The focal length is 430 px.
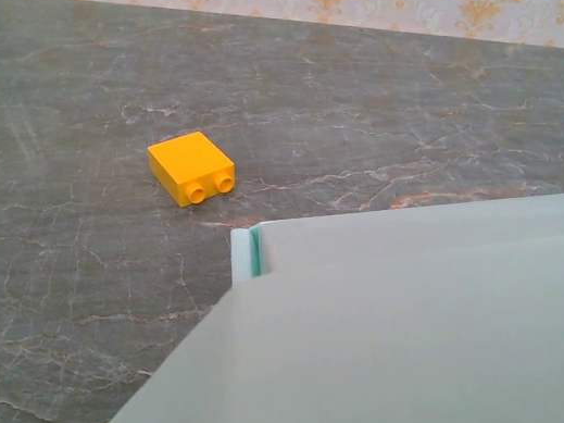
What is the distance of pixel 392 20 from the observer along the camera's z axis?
434 mm

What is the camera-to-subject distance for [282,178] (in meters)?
0.235

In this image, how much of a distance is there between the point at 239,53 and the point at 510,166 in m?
0.231

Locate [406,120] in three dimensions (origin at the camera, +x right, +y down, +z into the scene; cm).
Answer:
(8.3, -6.1, 29.2)

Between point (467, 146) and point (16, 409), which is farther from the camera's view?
point (467, 146)

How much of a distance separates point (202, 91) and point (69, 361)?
218mm

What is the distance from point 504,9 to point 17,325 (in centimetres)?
45.8

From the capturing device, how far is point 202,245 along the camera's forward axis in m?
0.193

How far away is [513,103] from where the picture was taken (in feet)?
1.042

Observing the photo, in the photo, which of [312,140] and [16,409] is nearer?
[16,409]

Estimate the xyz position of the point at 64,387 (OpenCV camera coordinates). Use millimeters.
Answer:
(-74, 60, 138)

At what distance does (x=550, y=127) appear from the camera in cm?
29.3

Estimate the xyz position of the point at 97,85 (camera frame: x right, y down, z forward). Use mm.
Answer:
(-137, -93, 312)

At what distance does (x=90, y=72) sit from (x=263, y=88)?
0.452 feet

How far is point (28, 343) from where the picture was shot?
0.493ft

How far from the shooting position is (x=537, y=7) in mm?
402

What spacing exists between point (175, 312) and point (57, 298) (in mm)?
49

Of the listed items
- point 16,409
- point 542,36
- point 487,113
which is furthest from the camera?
point 542,36

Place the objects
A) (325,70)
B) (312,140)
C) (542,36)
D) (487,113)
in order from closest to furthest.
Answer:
(312,140)
(487,113)
(325,70)
(542,36)

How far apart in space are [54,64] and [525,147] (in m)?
0.350

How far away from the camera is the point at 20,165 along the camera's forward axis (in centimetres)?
23.3

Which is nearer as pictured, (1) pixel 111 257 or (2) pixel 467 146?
(1) pixel 111 257

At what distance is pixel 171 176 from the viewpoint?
0.678ft
